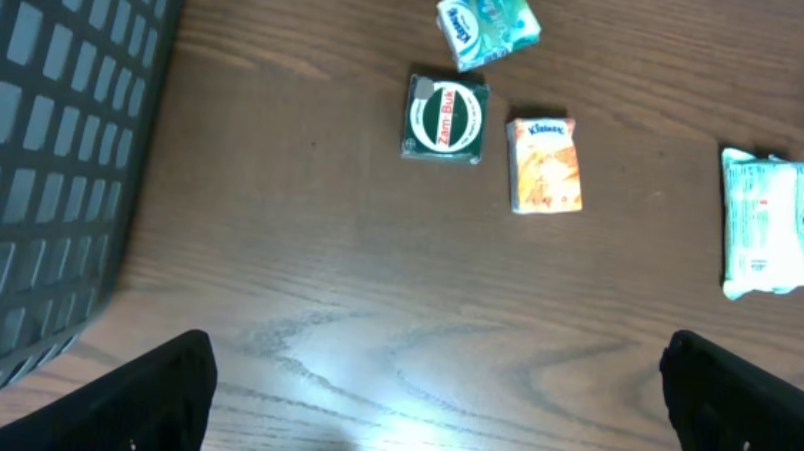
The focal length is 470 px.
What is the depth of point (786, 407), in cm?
6.3
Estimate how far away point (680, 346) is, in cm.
8.9
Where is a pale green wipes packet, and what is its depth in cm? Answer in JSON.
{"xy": [771, 187], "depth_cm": 38.4}
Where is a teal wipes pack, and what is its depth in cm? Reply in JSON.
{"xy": [486, 20], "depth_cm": 35.7}
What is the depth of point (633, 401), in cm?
38.4
